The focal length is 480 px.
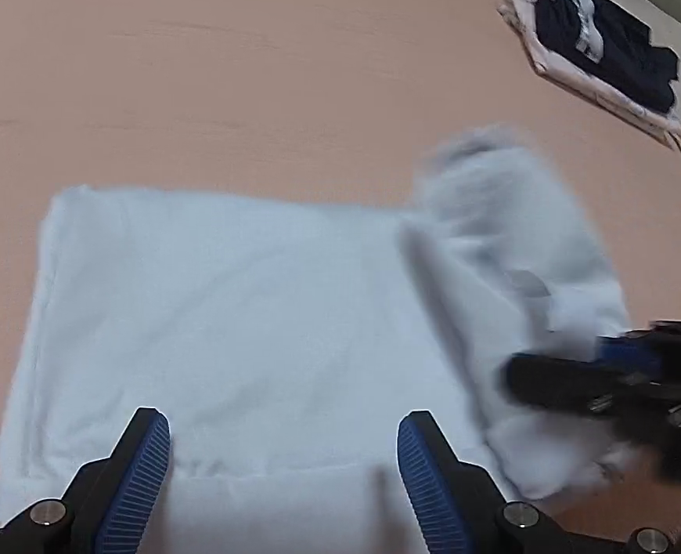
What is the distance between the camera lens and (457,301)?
0.187m

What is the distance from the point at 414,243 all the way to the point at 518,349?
0.064 meters

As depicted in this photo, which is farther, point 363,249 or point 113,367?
point 363,249

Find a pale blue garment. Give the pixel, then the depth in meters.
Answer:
(239, 321), 0.167 meters

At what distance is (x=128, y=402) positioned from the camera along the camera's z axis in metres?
0.138

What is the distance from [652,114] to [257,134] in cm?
49.0

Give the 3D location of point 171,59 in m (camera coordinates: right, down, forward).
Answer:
(-0.103, -0.138, 0.268)

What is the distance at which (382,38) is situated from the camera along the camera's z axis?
0.364m

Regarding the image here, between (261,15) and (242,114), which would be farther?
(261,15)

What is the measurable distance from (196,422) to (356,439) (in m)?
0.053

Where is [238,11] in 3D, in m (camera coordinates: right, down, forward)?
(-0.072, -0.204, 0.322)

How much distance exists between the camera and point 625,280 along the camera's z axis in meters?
0.307

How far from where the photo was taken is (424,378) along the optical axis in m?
0.177

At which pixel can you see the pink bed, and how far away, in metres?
(129, 86), 0.244 metres

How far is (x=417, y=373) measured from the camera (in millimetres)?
178

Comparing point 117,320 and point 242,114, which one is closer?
point 117,320

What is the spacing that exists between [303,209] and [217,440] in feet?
0.341

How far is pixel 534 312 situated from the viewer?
17.1 centimetres

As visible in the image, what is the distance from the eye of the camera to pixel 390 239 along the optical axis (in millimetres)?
208
